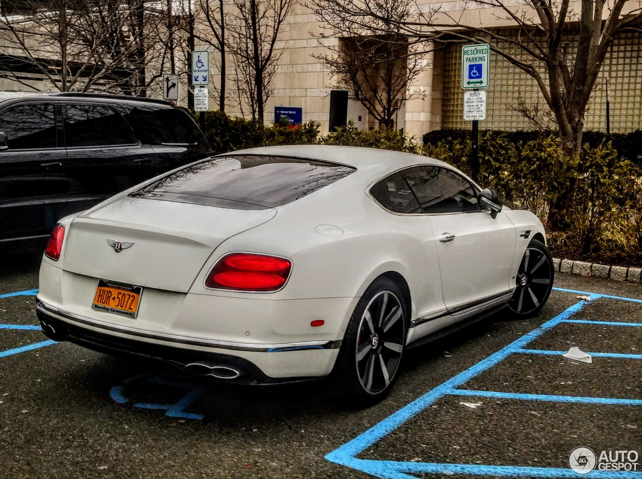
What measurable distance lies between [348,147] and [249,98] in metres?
25.1

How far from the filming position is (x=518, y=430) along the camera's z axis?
13.6 ft

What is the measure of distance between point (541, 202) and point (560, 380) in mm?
5511

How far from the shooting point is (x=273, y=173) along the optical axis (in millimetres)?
4891

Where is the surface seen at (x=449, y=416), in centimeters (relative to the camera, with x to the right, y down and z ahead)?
(73, 101, 432)

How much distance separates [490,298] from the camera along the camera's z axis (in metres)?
5.86

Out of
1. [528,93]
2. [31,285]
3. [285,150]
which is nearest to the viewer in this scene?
[285,150]

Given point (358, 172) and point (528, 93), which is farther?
point (528, 93)

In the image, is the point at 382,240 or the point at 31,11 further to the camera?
the point at 31,11

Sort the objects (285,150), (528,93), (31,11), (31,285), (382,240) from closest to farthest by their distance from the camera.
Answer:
(382,240) < (285,150) < (31,285) < (31,11) < (528,93)

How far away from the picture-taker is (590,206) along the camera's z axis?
384 inches

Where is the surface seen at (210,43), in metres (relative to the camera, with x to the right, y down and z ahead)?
(-3.62, -6.41, 24.81)

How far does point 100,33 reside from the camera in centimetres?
1606

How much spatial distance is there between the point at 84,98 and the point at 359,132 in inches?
242

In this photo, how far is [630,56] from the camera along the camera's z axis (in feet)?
88.1

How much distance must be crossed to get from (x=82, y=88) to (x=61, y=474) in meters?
14.2

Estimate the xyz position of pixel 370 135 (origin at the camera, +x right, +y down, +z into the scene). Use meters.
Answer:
(0.86, -1.83, 13.25)

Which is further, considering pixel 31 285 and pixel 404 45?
pixel 404 45

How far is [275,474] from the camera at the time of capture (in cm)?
350

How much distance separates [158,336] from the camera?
3811 mm

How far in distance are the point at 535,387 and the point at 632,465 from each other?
1.18 metres

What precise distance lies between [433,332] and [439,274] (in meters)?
0.41

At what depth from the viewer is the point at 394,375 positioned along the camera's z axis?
4.57 meters
